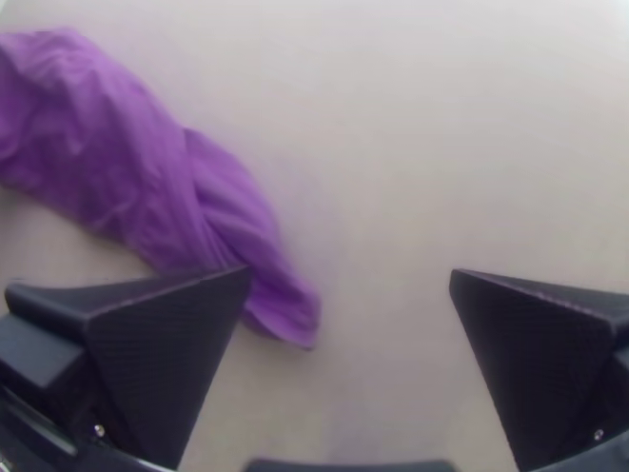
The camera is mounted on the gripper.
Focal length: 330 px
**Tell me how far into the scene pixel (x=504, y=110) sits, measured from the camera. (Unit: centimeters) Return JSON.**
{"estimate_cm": 19.3}

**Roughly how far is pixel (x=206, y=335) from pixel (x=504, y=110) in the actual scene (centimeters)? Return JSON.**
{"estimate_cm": 23.0}

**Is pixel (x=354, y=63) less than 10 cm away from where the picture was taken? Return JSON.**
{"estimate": false}

